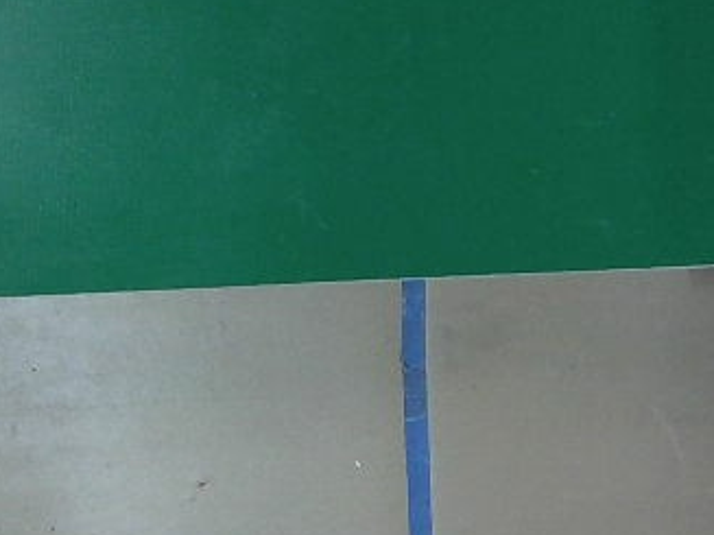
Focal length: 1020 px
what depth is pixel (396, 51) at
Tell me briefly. Estimated at 13.5in.
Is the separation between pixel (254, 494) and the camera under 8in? no
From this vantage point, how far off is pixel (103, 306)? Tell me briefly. Maybe 17.1in.
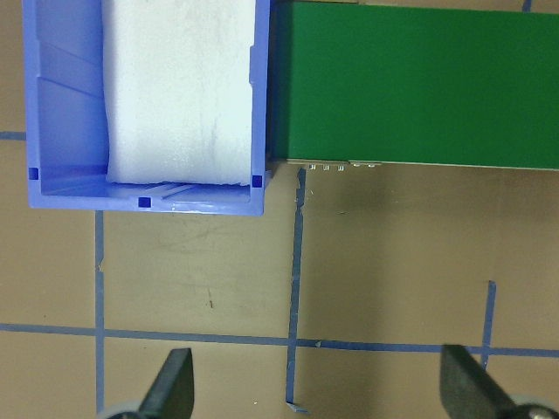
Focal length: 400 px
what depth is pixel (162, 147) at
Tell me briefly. Estimated at 17.3in.
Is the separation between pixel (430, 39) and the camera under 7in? no
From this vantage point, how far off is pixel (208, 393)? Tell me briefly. Maybe 20.2in.
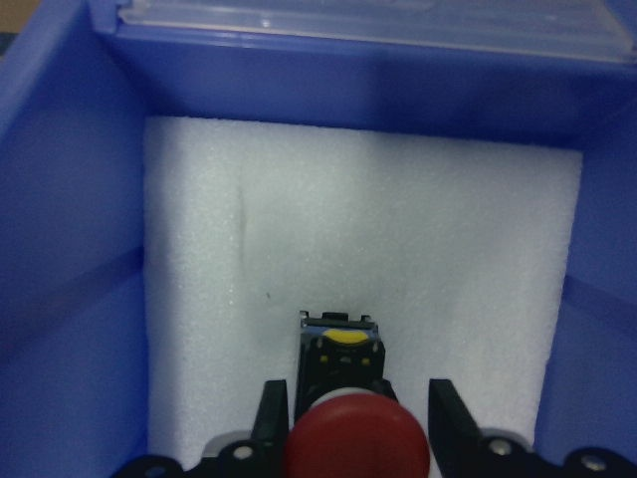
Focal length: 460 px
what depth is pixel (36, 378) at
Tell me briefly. Estimated at 6.7in.
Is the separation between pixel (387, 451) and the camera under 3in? no
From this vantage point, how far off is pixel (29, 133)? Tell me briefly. Maybe 6.2in.
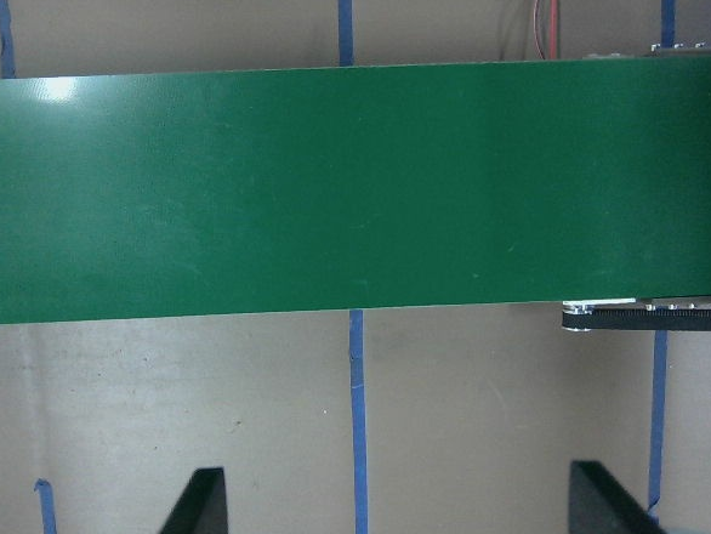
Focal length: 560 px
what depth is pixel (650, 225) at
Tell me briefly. Estimated at 14.0in.
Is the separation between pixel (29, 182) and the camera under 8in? no
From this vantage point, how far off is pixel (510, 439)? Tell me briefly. Maybe 17.5in.
